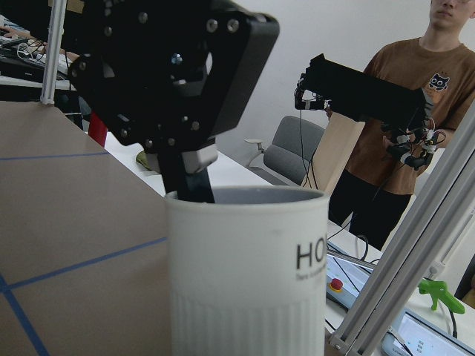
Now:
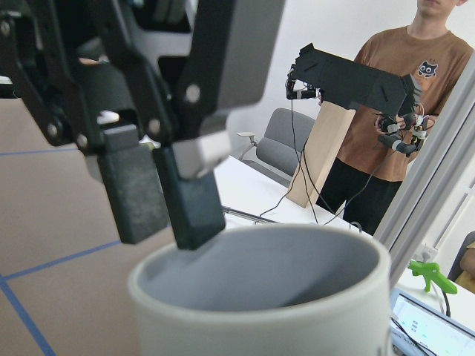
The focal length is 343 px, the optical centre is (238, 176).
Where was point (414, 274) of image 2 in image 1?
[421, 291]
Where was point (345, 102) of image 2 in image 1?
[355, 114]
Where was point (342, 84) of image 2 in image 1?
[352, 96]
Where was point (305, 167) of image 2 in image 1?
[312, 178]
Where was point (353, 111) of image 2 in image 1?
[363, 123]
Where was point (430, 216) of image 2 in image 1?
[439, 239]
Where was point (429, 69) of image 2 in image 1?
[440, 82]
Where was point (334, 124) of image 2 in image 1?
[343, 136]
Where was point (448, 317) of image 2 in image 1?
[454, 337]
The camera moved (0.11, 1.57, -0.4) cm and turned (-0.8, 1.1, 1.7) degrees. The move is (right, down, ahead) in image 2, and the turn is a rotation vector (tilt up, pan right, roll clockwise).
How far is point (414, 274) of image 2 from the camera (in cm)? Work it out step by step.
In image 1: (421, 291)
Lens distortion: small
With the camera's turn undone = (421, 291) rotated by (0.8, -1.1, -1.7) degrees = (415, 279)
Parallax in y = 279 - 274 = 5 px, too small to triangulate
Depth: about 97.8 cm
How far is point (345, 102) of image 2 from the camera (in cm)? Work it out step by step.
In image 1: (355, 114)
Lens distortion: small
With the camera's turn undone = (355, 114) rotated by (0.8, -1.1, -1.7) degrees = (346, 106)
Parallax in y = 106 - 102 = 4 px, too small to triangulate
Depth: about 115.3 cm
